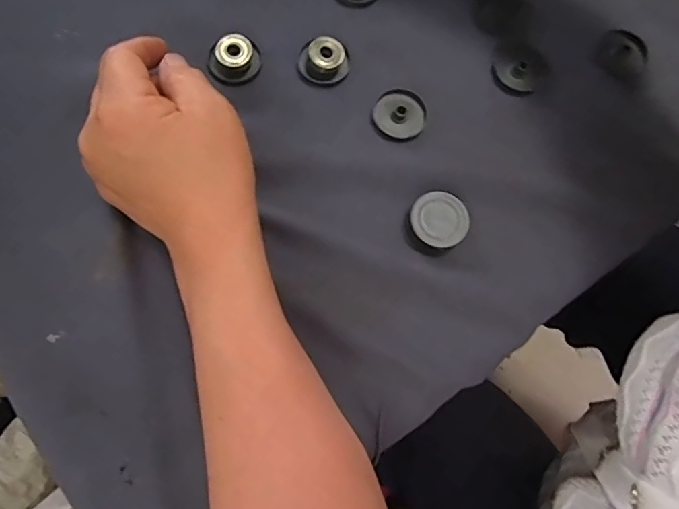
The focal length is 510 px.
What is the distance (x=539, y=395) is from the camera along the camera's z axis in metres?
0.796

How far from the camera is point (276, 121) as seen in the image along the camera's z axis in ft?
0.969

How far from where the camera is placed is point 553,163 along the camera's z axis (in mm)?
306

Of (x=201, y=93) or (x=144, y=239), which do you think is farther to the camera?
(x=144, y=239)

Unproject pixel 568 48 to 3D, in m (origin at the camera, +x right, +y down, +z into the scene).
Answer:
(0.147, -0.133, 0.329)

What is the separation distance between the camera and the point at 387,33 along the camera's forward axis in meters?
0.322

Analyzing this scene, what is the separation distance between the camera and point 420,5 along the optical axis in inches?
12.92

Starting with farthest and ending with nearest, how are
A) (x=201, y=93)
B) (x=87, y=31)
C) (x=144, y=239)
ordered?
(x=87, y=31) > (x=144, y=239) > (x=201, y=93)

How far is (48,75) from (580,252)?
33.0 cm

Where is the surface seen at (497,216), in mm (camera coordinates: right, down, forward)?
(89, -22, 294)

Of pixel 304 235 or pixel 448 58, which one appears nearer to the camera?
pixel 304 235

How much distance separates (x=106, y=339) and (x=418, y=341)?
165 mm

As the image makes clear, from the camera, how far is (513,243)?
29.2cm

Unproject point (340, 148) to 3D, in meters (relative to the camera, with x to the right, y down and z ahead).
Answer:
(0.000, -0.062, 0.294)

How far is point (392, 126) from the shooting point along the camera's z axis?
0.303m

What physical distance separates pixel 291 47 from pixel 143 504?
0.268 m

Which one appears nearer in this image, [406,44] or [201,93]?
[201,93]

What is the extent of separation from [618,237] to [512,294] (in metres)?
0.074

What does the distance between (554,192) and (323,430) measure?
18.7 cm

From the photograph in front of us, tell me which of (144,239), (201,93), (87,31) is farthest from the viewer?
(87,31)

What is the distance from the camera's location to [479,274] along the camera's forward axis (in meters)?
0.284

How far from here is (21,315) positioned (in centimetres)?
26.2

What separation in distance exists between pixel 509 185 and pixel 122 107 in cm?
21.3
